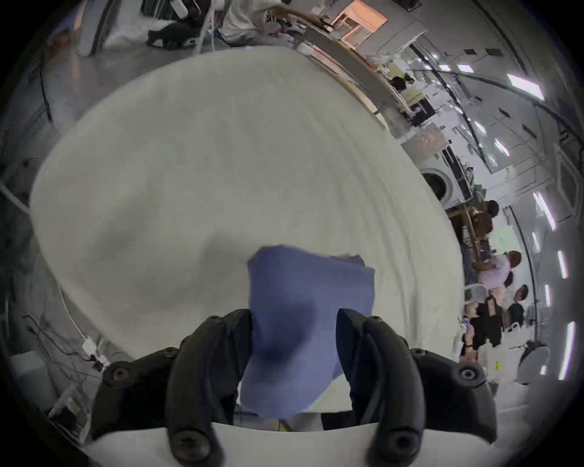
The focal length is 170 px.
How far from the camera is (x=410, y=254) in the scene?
399 mm

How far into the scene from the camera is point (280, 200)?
233 millimetres

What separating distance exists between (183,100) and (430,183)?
5.622 ft

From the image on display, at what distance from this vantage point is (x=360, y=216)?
0.315m

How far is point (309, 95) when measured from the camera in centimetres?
36.6

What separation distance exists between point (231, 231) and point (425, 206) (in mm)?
806

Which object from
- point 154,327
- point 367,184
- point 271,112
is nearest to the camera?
point 154,327

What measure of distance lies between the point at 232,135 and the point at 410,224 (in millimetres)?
517

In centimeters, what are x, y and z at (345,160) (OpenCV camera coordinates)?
(11.7, -15.9, 34.3)

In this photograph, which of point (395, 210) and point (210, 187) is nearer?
point (210, 187)

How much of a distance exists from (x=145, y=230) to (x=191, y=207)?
0.058 meters

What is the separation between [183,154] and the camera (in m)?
0.175

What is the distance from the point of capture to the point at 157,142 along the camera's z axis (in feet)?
0.517

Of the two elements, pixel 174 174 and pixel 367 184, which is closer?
pixel 174 174

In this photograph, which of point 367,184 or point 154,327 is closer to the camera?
point 154,327

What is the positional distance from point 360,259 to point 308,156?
0.200 metres

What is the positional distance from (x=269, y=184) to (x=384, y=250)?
266mm

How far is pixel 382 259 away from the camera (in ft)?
1.050

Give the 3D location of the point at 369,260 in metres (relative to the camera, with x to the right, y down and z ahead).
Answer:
(0.143, 0.049, 0.298)

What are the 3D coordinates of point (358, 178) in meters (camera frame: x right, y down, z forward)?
(0.143, -0.120, 0.348)

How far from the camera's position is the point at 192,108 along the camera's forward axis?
7.54 inches

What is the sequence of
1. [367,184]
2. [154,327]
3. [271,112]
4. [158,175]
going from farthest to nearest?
[367,184], [271,112], [158,175], [154,327]

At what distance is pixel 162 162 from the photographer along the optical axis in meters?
0.159
